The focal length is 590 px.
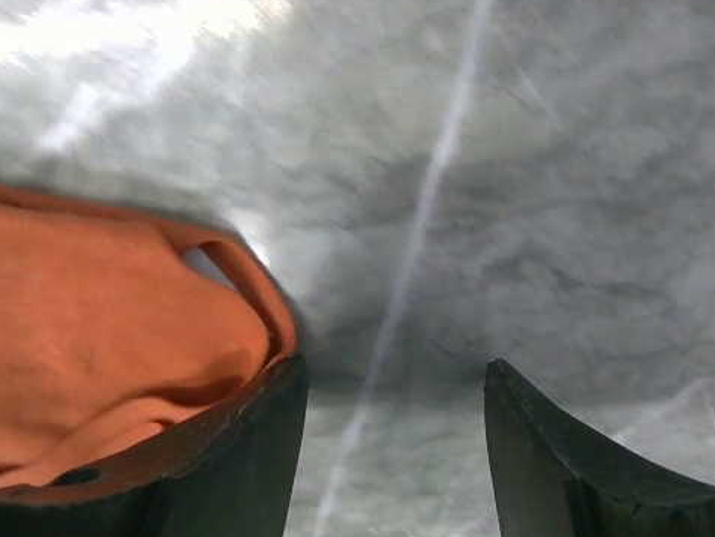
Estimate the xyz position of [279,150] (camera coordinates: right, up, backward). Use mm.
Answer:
(-17, 26, -132)

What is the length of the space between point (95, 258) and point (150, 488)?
0.083 meters

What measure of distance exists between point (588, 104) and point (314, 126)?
0.059 meters

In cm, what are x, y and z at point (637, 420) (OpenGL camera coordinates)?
(7.6, -4.1, -15.1)

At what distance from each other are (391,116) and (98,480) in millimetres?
88

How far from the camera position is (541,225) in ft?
0.438

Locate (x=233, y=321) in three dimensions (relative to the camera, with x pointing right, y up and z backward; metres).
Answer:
(-0.030, -0.013, -0.146)

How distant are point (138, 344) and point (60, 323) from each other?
0.061ft

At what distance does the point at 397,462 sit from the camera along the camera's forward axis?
0.161m

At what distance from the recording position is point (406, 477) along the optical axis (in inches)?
6.42

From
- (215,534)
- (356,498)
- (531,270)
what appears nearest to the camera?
(215,534)

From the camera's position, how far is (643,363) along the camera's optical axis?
0.473 feet

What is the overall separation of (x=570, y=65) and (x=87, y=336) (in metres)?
0.128

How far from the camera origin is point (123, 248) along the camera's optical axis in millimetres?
139

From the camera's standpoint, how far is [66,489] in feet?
0.224

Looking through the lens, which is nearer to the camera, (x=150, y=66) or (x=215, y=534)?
(x=215, y=534)

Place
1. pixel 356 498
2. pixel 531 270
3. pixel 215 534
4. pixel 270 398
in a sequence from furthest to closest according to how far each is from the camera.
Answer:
1. pixel 356 498
2. pixel 531 270
3. pixel 270 398
4. pixel 215 534

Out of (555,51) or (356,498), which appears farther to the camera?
(356,498)

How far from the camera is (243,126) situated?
5.16 inches

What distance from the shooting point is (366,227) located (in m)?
0.137

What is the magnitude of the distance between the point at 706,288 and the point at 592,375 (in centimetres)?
3.5

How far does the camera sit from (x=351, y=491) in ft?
0.545
